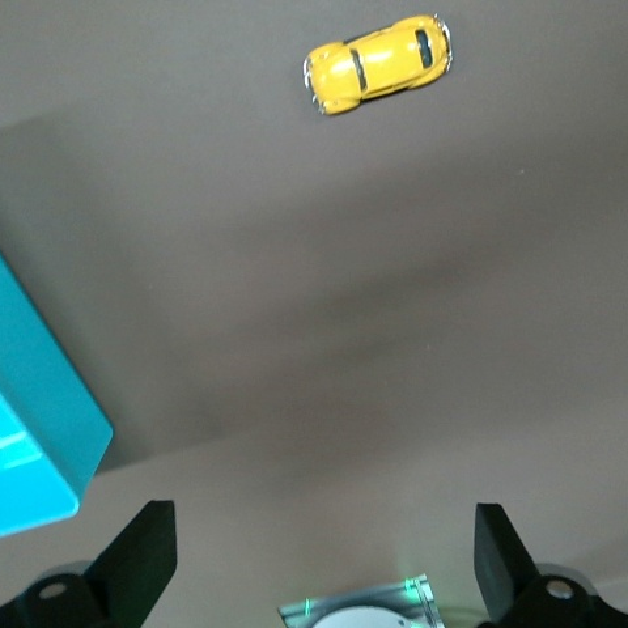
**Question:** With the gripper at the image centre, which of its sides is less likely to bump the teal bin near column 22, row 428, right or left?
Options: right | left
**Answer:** right

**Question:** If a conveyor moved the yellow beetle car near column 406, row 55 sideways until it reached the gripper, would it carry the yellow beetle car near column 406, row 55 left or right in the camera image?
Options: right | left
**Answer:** left

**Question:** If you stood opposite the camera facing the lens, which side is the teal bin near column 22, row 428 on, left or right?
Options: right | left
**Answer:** right

